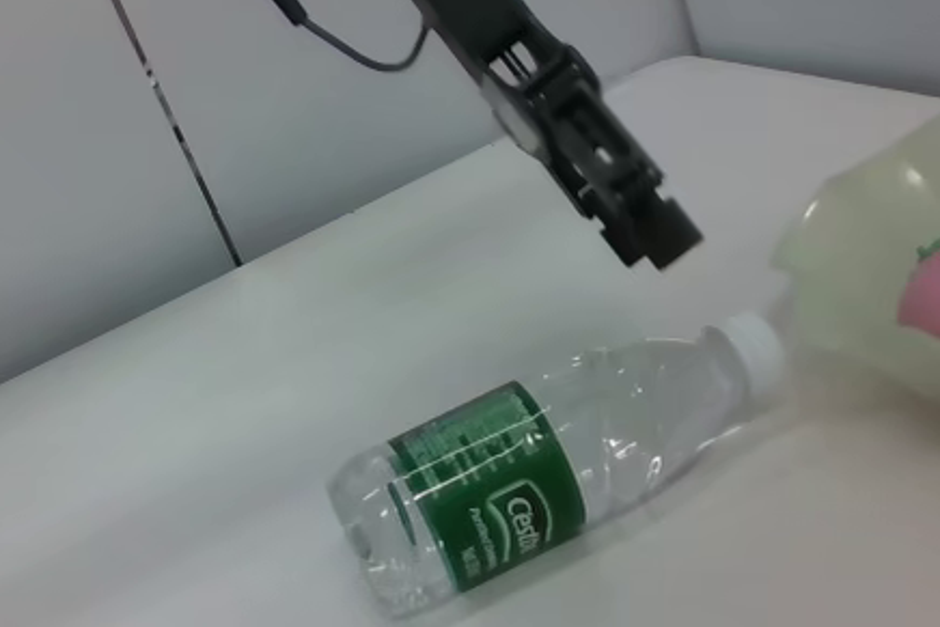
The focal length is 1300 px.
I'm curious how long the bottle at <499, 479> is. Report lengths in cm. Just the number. 17.7
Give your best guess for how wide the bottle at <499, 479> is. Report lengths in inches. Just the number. 2.3
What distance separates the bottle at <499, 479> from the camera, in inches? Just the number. 18.1
